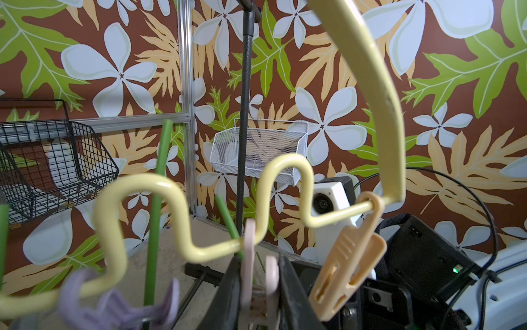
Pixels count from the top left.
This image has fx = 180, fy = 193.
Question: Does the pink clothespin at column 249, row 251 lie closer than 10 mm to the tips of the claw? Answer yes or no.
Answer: no

